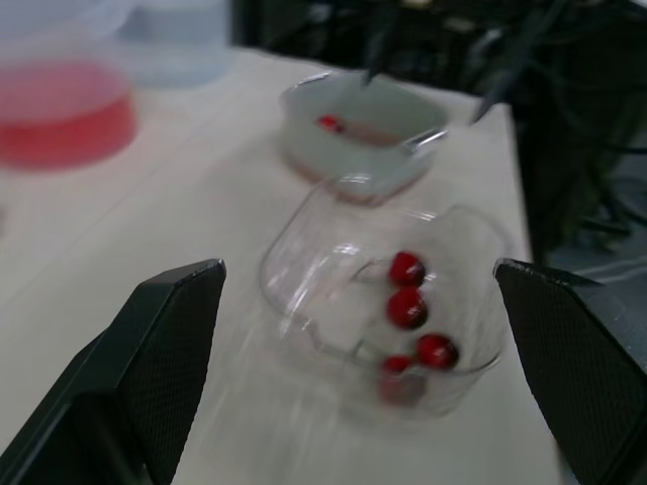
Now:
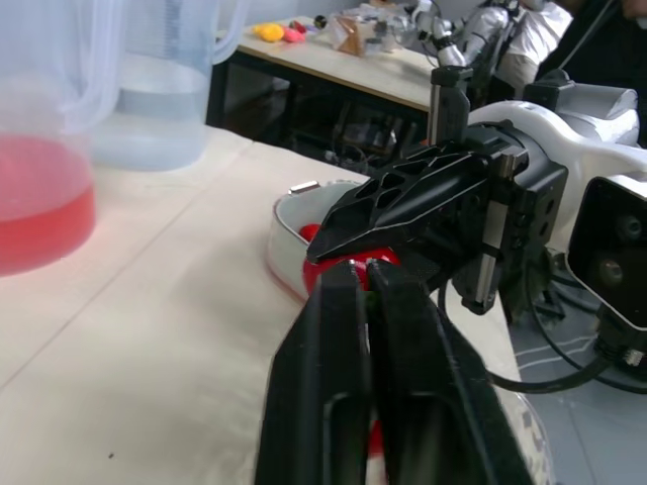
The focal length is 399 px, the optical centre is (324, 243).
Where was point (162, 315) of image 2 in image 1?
[194, 197]
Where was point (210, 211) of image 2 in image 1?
[237, 118]
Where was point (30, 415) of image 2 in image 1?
[96, 262]
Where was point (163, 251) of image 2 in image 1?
[195, 150]
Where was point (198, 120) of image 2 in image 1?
[223, 41]
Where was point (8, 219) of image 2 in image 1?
[64, 121]
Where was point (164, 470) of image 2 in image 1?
hidden
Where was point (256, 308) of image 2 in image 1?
[275, 190]
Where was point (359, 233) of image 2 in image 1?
moved
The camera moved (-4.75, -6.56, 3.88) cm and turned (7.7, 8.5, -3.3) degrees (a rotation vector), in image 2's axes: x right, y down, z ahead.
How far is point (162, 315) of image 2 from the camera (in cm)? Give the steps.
Same point in image 1: (194, 197)
Lens distortion: small
Without the rotation = (194, 197) rotated by (-7.7, -8.5, 3.3) degrees = (128, 240)
Disparity in y = 240 − 315 = -75 px
Pixels from centre = 240 − 243 = -3 px
Depth = (focal length × move down − pixels from centre × move ahead) ÷ disparity = (399 × (-6.56) − (-3) × 3.88) ÷ (-75) = (-2617.44 − (-11.64)) ÷ (-75) = -2605.8 ÷ (-75) = 34.7 cm
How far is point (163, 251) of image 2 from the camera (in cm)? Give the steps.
Same point in image 1: (195, 150)
Lens distortion: small
Without the rotation = (195, 150) rotated by (-7.7, -8.5, 3.3) degrees = (134, 192)
Disparity in y = 192 − 251 = -59 px
Pixels from centre = 192 − 243 = -51 px
Depth = (focal length × move down − pixels from centre × move ahead) ÷ disparity = (399 × (-6.56) − (-51) × 3.88) ÷ (-59) = (-2617.44 − (-197.88)) ÷ (-59) = -2419.56 ÷ (-59) = 41.0 cm
